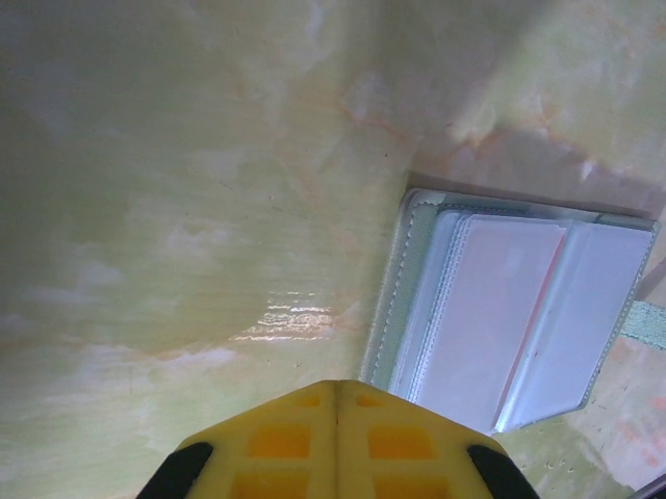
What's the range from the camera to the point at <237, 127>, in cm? 8.7 cm
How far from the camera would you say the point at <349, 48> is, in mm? 93 mm
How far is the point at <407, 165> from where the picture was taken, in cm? 11.2 cm
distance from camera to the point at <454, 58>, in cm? 10.8 cm
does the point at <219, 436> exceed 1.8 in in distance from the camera yes
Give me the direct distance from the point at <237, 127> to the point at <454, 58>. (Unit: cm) 6.2 cm
